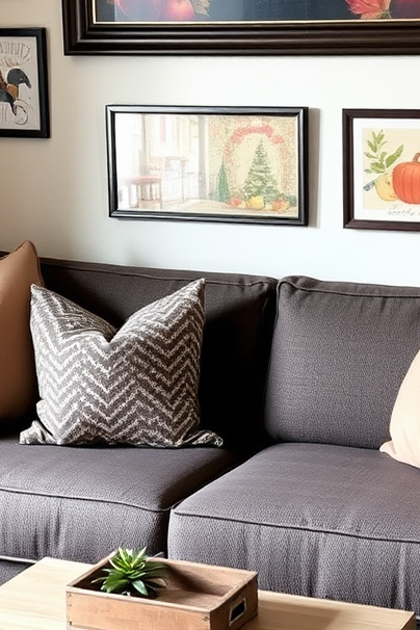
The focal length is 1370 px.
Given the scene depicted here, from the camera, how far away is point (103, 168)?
390cm

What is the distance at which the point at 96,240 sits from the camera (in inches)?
155

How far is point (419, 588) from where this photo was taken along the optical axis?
2.70 m

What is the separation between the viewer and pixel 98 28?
148 inches

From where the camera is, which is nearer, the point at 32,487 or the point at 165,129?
the point at 32,487

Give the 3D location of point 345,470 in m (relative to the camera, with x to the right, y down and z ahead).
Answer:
(0.30, 0.34, 3.06)

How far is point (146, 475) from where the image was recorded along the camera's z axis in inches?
121

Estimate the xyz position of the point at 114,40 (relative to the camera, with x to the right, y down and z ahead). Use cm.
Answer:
(-26, -76, 376)

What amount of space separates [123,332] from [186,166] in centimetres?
64

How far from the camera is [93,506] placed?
2.98 metres

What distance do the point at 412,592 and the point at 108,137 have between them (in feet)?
5.52

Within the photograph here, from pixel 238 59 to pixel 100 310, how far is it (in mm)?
769

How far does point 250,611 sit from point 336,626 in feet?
0.49

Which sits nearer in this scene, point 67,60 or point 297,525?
point 297,525

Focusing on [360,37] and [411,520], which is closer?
[411,520]

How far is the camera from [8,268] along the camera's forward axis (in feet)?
11.8

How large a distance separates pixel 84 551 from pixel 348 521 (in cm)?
60

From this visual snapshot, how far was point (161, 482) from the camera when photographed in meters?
3.03

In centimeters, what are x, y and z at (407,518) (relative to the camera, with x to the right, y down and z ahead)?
(39, 40, 276)

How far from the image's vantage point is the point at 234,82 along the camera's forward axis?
12.1 feet

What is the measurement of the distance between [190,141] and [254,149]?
0.19 meters
